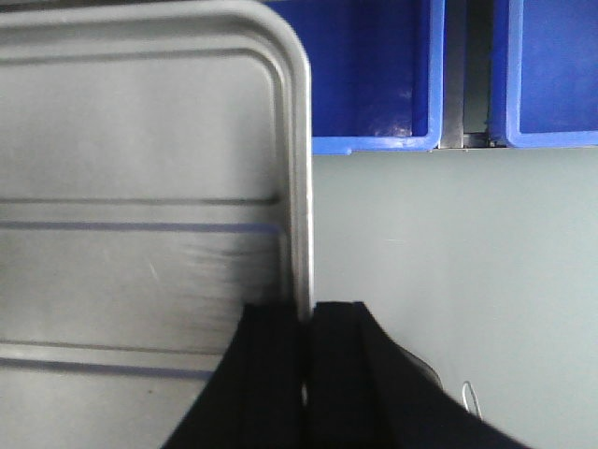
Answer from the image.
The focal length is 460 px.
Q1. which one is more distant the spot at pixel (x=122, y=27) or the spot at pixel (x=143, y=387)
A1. The spot at pixel (x=143, y=387)

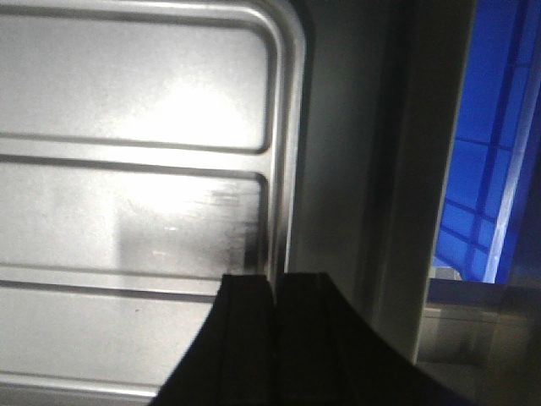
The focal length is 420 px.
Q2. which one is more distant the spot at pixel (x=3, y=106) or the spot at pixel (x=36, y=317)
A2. The spot at pixel (x=36, y=317)

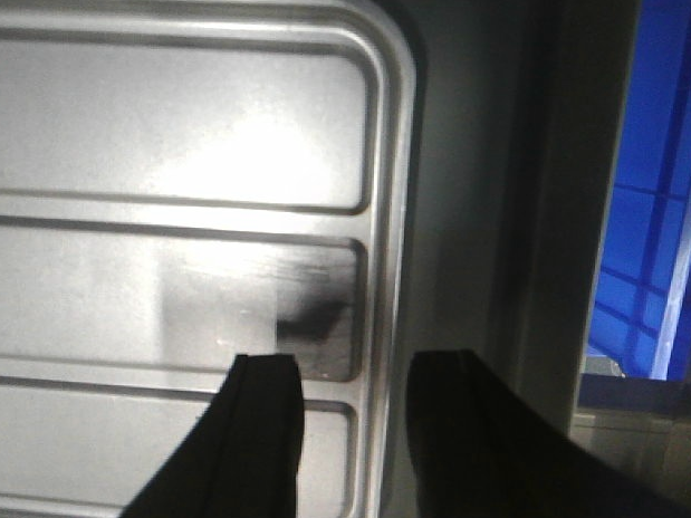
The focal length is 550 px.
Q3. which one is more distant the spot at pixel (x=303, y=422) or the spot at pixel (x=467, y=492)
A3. The spot at pixel (x=303, y=422)

